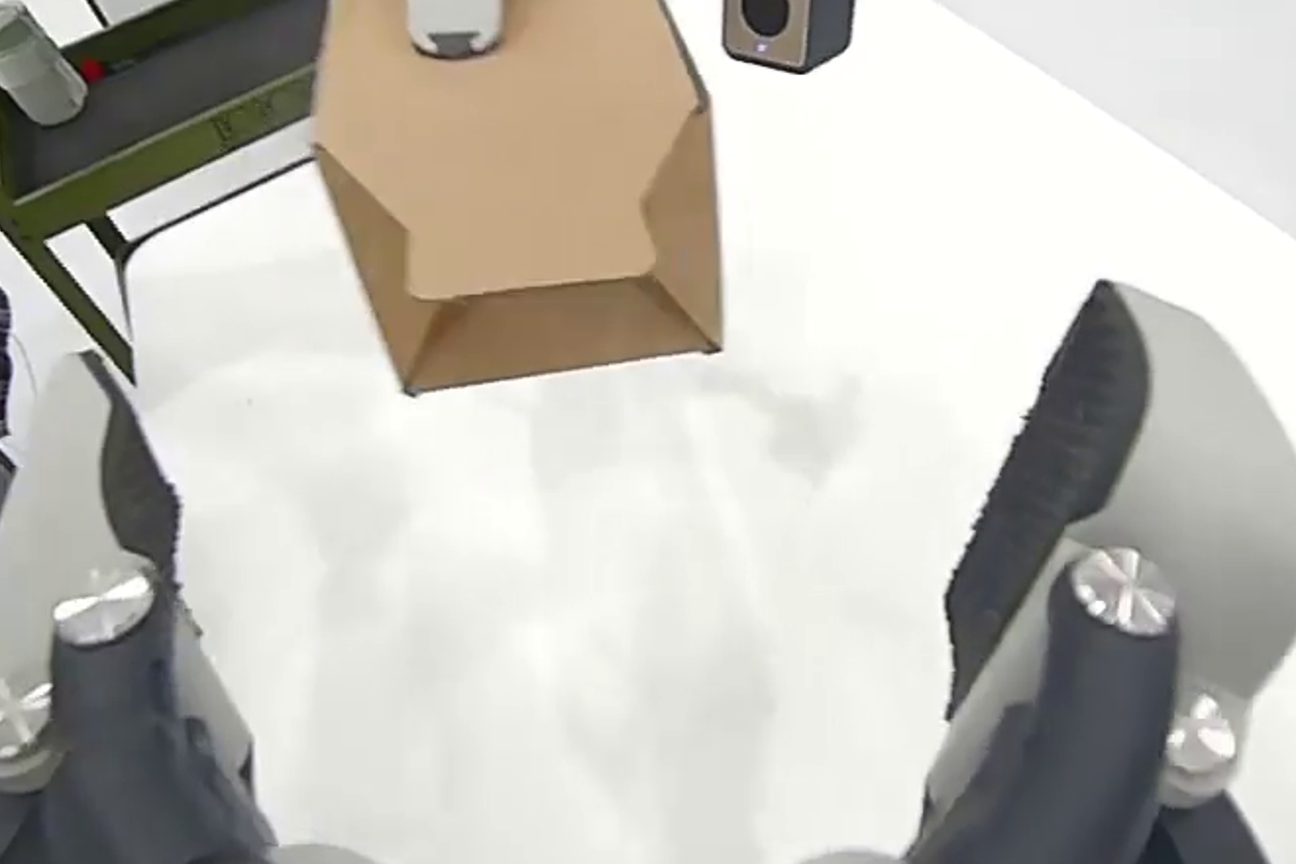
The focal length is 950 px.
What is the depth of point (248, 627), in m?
0.459
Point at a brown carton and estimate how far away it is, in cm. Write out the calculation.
Pixel: (521, 201)
Opposite edges: (327, 186), (711, 155)
Size in pixels = sqrt((711 - 327)^2 + (186 - 155)^2) = 385 px
Physical size: about 7.9 cm
Depth = focal length * physical size / size in pixels = 950 * 7.9 / 385 = 19.5 cm
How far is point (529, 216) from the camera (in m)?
0.179
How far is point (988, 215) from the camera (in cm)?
51.8
